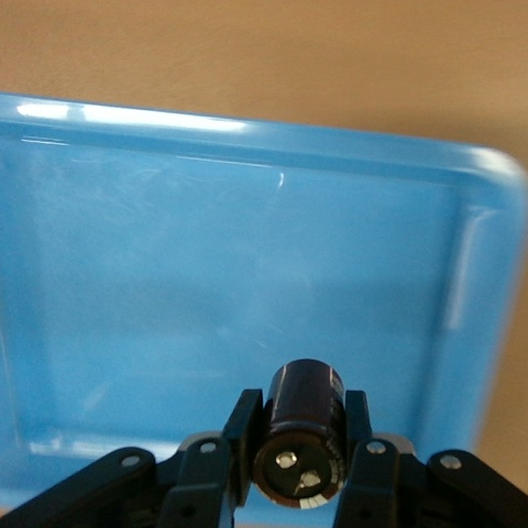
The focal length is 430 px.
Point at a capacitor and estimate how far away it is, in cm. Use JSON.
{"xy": [301, 432], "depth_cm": 12.6}
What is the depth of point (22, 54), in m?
0.222
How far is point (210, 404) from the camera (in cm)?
29.0
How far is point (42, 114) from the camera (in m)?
0.202
